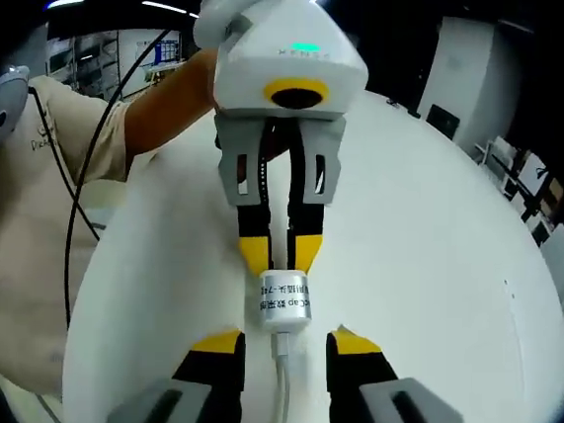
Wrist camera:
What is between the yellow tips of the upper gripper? A pale cylinder with printed text
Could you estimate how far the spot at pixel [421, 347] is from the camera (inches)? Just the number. 5.2
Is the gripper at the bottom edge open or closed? The gripper at the bottom edge is open.
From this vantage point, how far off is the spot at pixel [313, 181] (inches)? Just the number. 5.4
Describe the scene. A person in a beige shirt is at a white table, with a white and grey gripper device held over it. Its yellow tips hold a small pale cylinder with a thin light cable below. Black and yellow gripper fingers show at the bottom edge, and shelves and other clutter are in the background.
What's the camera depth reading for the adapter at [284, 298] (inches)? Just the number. 4.9
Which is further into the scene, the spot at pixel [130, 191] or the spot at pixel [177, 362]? spot at pixel [130, 191]
